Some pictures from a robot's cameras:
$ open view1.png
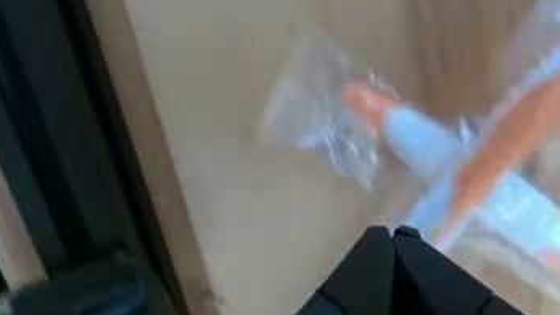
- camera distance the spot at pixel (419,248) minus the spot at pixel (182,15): -1.0 inches.
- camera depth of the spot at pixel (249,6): 4.5 inches.
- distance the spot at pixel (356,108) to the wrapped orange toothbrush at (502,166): 1.5 inches.
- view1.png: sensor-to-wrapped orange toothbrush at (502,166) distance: 4.7 inches.
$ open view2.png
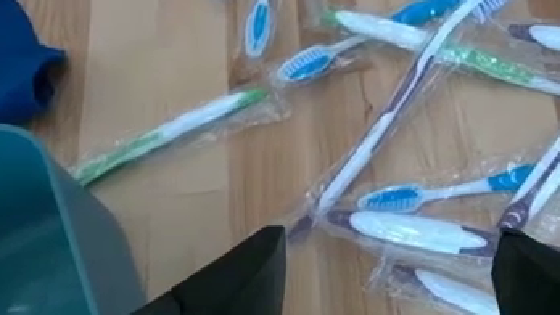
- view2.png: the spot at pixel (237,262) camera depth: 3.4 inches.
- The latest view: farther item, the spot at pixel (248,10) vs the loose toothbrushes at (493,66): The spot at pixel (248,10).
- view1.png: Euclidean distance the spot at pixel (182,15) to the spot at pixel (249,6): 0.6 inches.
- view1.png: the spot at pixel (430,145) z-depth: 4.7 inches.
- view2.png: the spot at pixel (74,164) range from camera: 12.0 inches.
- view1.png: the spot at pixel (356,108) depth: 4.7 inches.
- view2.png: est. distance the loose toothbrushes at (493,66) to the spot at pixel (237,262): 8.8 inches.
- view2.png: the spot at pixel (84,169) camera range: 11.8 inches.
